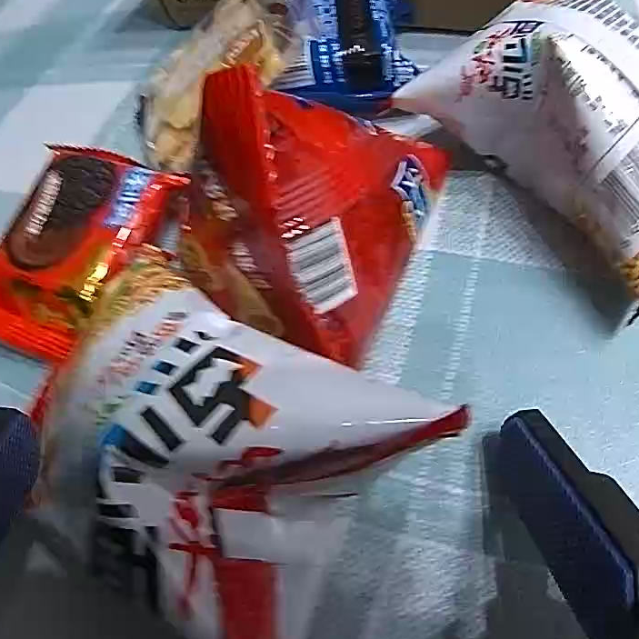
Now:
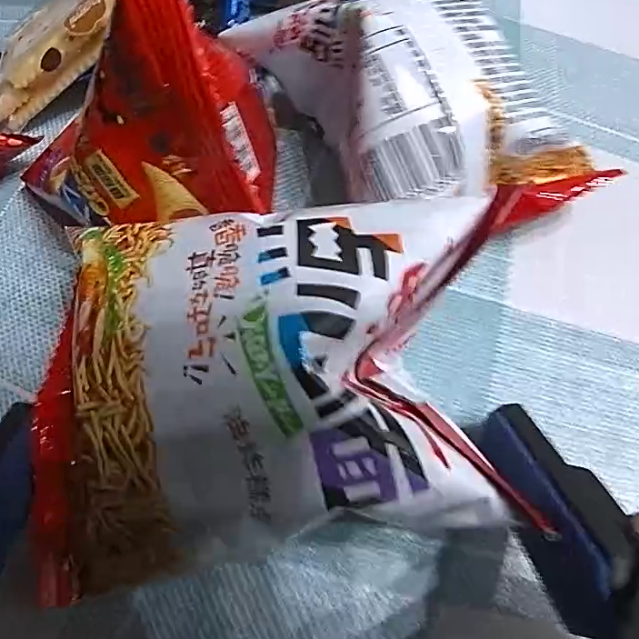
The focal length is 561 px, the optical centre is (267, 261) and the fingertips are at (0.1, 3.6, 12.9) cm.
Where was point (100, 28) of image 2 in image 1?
[263, 61]
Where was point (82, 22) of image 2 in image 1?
[242, 56]
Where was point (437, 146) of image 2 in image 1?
out of view
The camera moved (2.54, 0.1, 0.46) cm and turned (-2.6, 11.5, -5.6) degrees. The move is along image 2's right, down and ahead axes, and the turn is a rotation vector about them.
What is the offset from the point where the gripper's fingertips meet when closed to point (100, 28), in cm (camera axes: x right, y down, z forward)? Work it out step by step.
Match in image 1: (263, 61)
Lens distortion: too large to triangulate
Depth ≈ 17.7 cm
Right of the camera ≈ -5.8 cm
Down from the camera ≈ -8.1 cm
Offset = (right, down, depth) − fingertips = (-5.8, -8.1, 17.7) − (0.1, 3.6, 12.9) = (-5.9, -11.7, 4.8) cm
Between the fingers? no
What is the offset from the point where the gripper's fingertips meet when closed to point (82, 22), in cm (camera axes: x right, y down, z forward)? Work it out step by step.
Match in image 1: (242, 56)
Lens distortion: too large to triangulate
Depth ≈ 17.4 cm
Right of the camera ≈ -6.4 cm
Down from the camera ≈ -8.3 cm
Offset = (right, down, depth) − fingertips = (-6.4, -8.3, 17.4) − (0.1, 3.6, 12.9) = (-6.5, -11.9, 4.5) cm
Between the fingers? no
